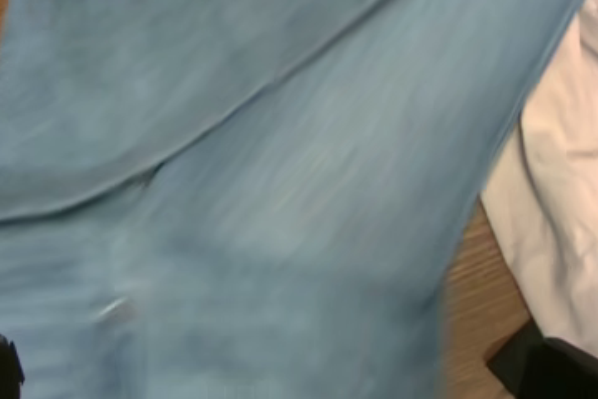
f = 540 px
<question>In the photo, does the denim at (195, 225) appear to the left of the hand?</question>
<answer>Yes</answer>
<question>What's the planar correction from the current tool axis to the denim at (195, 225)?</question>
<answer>Left 2.2 inches, down 5.0 inches</answer>
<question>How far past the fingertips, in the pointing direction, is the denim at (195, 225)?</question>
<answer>Around 10.3 inches</answer>
